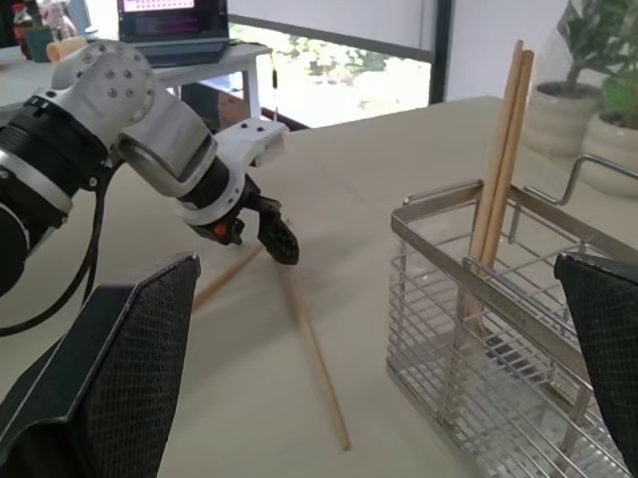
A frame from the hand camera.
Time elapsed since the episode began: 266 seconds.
Find the depth of the laptop at x=171, y=5. Answer in metres.

Roughly 1.344 m

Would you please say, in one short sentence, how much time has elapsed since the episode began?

266 seconds have elapsed since the episode began.

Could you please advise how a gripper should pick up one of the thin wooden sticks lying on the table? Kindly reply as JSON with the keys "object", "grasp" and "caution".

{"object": "thin wooden stick", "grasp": "close the fingers gently across the stick near its middle", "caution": "avoid squeezing or bending it, as it could snap"}

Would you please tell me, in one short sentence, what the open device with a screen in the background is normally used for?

It is normally used for computing tasks such as typing, browsing and running programs.

Distance from camera to the spot at x=628, y=378: does it exceed 0.2 m?

No

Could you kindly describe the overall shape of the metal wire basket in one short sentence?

The wire basket is shaped like a rectangular box with an open top.

